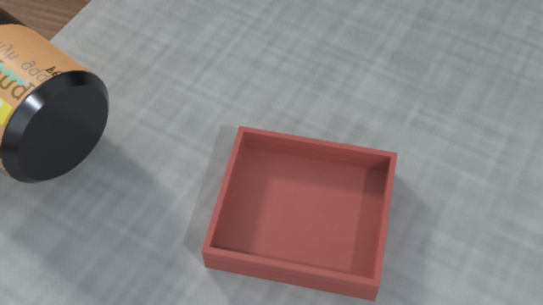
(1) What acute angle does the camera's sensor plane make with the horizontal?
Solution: 34 deg
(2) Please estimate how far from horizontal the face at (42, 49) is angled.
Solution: 36 deg
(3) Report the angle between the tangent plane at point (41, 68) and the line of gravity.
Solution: 75 deg
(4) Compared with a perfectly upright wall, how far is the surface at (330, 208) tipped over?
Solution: 90 deg
